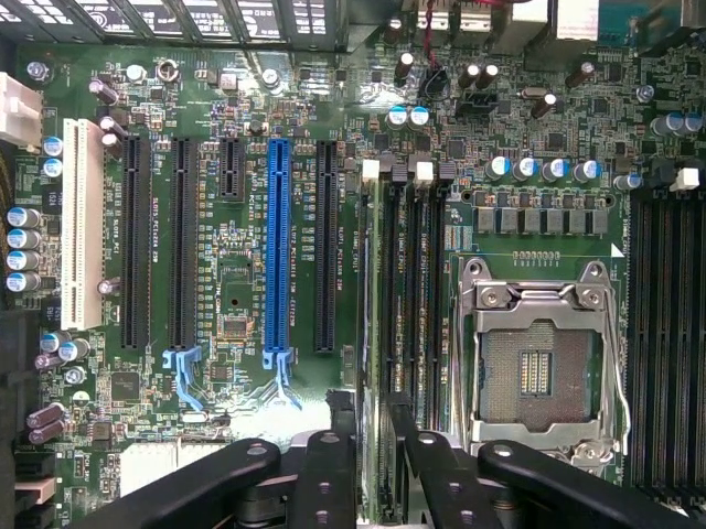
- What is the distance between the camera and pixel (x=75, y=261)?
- 17.7 cm.
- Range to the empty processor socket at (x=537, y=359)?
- 19.5 cm.
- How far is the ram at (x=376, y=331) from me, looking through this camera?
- 19.3 cm.
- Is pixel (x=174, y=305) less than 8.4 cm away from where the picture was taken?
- No.
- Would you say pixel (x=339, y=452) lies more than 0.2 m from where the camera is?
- No.
